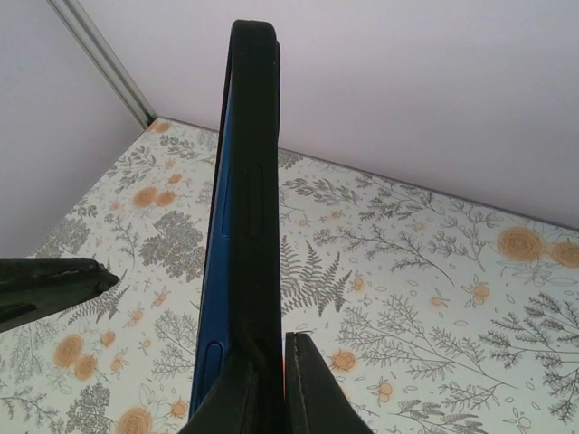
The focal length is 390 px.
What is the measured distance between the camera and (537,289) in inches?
14.47

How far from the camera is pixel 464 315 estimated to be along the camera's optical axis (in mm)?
371

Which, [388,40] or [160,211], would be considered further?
[160,211]

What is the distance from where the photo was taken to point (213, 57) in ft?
1.62

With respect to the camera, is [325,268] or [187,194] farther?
[187,194]

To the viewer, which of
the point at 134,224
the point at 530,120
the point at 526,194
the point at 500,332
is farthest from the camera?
the point at 134,224

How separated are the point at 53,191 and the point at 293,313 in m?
0.50

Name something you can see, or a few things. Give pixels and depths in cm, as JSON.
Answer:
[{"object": "black phone case", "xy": [258, 163], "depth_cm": 9.1}, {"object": "blue phone", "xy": [210, 299], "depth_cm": 8.5}]

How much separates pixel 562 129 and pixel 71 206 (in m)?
0.71

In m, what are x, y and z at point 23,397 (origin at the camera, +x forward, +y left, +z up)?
(0.442, 0.319, -0.217)

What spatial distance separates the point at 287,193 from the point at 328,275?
135mm

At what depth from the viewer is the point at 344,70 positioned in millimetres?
395

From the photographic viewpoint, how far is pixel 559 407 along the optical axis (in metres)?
0.31

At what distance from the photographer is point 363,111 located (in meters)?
0.43

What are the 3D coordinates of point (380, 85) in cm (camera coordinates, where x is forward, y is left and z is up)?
(38.6, -8.8, 12.9)

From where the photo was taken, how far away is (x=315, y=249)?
455 millimetres

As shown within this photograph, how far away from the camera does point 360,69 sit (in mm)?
382

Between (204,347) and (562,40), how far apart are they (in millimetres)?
312
